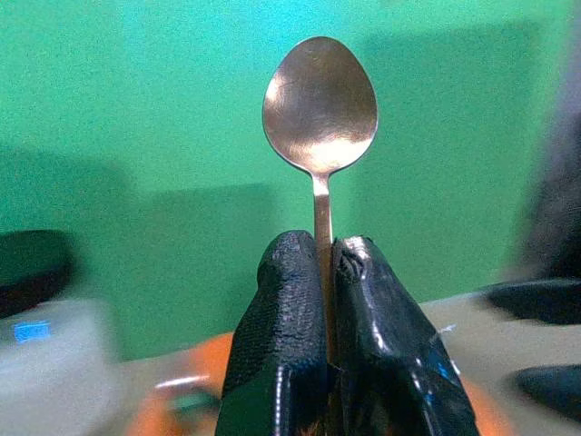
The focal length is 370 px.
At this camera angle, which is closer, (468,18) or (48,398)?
(48,398)

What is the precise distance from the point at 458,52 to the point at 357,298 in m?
0.394

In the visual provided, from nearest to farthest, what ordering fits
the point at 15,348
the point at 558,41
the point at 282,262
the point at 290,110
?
the point at 282,262 < the point at 290,110 < the point at 15,348 < the point at 558,41

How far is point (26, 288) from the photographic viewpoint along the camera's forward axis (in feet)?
0.766

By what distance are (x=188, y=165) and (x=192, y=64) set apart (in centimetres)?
8.4

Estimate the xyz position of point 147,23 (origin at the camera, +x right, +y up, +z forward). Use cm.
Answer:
(-11.3, 15.0, 28.4)

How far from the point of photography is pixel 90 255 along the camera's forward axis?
1.076 feet

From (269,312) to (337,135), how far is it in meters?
0.072

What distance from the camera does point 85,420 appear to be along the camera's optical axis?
295mm

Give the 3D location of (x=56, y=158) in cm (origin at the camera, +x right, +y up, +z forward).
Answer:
(-19.0, 4.7, 29.6)

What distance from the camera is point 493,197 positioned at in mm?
462

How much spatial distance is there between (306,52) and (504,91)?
15.00 inches

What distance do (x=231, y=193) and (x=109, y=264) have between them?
12.8cm

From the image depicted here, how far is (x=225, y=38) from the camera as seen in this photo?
306mm

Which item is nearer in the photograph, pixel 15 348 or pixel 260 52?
pixel 15 348

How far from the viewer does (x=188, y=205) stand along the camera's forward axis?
0.339 meters

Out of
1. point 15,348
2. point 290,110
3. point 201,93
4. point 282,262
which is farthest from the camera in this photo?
point 201,93

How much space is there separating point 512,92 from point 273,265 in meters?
0.448

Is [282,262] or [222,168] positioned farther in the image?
[222,168]

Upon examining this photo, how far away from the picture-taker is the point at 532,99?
1.411 ft

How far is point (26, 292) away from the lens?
234mm

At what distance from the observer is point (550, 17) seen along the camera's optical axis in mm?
400

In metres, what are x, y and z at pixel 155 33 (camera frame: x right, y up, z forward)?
(-0.108, 0.144, 0.288)
